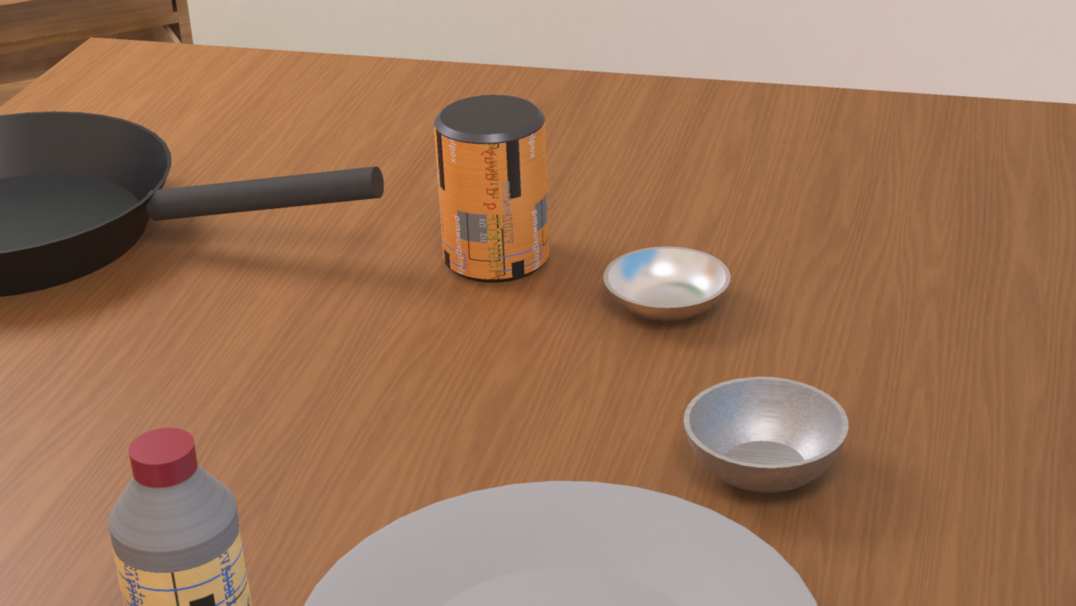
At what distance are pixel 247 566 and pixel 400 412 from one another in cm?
16.1

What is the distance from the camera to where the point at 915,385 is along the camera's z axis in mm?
1053

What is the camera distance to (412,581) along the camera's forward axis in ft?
2.92

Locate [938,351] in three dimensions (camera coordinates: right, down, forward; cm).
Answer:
(25.1, 3.1, 108.5)

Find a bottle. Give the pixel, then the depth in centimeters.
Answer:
(177,529), 79.6 centimeters

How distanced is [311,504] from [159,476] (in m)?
0.18

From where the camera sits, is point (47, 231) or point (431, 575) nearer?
point (431, 575)

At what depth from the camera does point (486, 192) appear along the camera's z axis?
1.14 meters

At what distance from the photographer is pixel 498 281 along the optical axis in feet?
3.87

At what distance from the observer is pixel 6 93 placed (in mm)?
2559

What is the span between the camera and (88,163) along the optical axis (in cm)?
134.2

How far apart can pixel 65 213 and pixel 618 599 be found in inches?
23.78

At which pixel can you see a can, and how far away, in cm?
(493, 188), 114.2 cm

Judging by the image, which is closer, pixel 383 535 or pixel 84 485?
pixel 383 535

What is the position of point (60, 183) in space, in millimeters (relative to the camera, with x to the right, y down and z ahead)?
(-367, -92, 1333)

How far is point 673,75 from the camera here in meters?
3.22

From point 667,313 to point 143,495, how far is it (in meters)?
0.41

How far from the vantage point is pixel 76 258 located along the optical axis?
118.6cm

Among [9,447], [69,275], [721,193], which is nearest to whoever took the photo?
[9,447]
